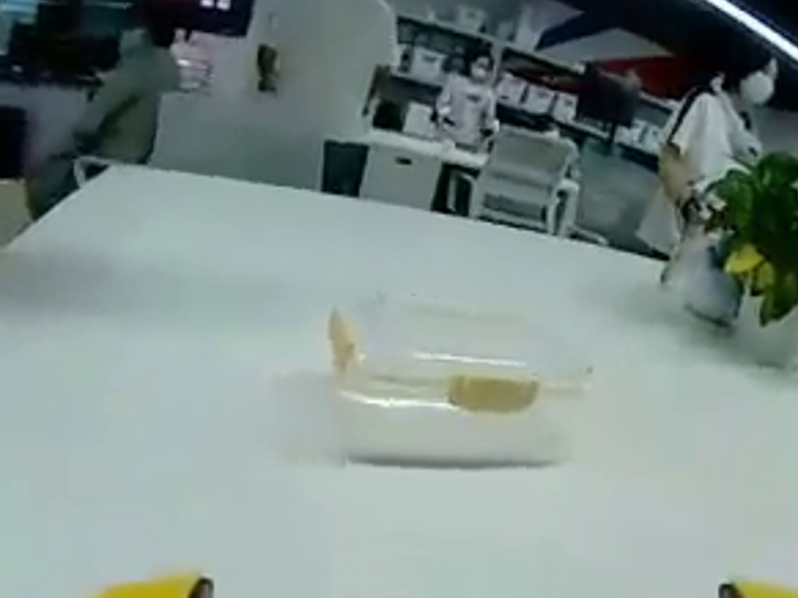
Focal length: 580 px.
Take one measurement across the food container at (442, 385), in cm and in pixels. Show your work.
True size ≈ 16.8 cm
Edge pixels: (335, 378), (584, 393)
Size in pixels = √((584 − 335)² + (393 − 378)²) = 249 px
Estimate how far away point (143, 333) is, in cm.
43.0
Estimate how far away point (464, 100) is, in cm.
431.6
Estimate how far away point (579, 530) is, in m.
0.353
